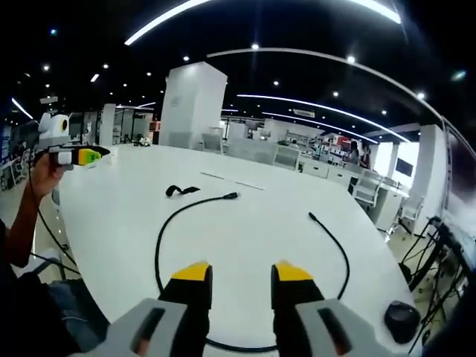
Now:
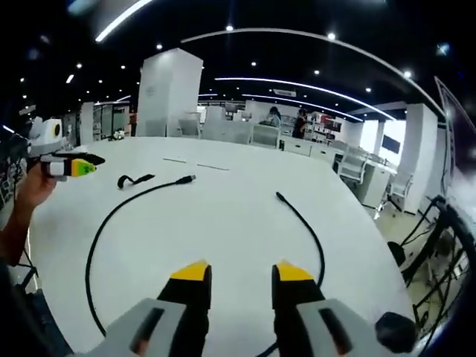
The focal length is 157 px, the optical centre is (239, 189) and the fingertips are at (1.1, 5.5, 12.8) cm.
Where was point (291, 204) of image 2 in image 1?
[323, 225]
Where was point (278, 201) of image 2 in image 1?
[311, 221]
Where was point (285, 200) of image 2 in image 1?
[318, 220]
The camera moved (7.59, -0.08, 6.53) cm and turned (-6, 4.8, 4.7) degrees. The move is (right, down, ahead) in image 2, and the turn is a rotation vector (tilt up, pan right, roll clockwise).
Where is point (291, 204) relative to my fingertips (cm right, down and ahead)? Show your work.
Match in image 1: (323, 225)
Lens distortion: too large to triangulate
Estimated depth ≈ 33.0 cm
Right of the camera ≈ 11.3 cm
Down from the camera ≈ 3.4 cm
Offset = (right, down, depth) - fingertips = (11.3, 3.4, 33.0) - (1.1, 5.5, 12.8) = (10.2, -2.1, 20.2) cm
Between the fingers? no
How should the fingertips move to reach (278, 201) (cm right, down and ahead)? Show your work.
Match in image 1: (311, 221)
Lens distortion: too large to triangulate
Estimated depth ≈ 35.2 cm
Right of the camera ≈ 9.0 cm
Down from the camera ≈ 2.7 cm
Offset = (right, down, depth) - fingertips = (9.0, 2.7, 35.2) - (1.1, 5.5, 12.8) = (7.9, -2.8, 22.4) cm
Between the fingers? no
